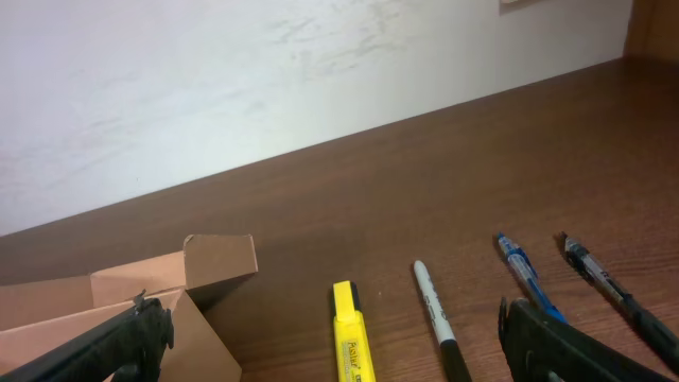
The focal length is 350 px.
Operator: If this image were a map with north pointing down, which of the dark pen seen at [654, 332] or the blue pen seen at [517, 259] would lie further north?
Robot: The dark pen.
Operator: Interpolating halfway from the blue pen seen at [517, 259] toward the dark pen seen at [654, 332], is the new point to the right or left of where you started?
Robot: Right.
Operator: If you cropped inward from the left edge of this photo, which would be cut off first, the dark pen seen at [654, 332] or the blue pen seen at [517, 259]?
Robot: The blue pen.
